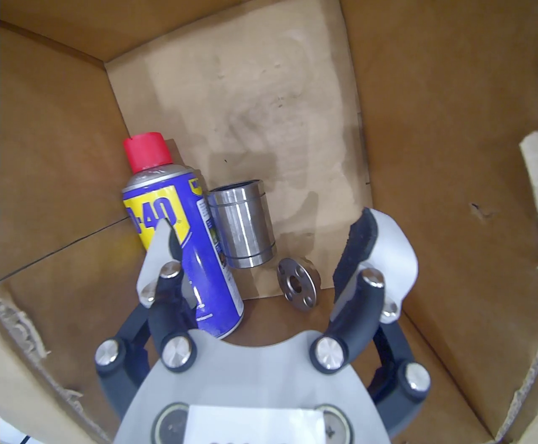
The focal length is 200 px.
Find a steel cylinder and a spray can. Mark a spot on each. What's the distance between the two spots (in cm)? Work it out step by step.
Steel cylinder: at (241, 223), depth ≈ 16.3 cm
Spray can: at (184, 235), depth ≈ 16.3 cm
Gap across the image ≈ 4.7 cm
Depth gap = 16.3 - 16.3 = 0.0 cm
Total distance = √(gap across the image² + depth gap²) = √(4.7² + 0.0²) = 4.7 cm
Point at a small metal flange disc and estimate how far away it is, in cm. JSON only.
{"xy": [298, 283], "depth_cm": 21.0}
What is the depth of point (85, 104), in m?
0.155
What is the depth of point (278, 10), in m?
0.148
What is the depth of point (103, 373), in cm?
6.3
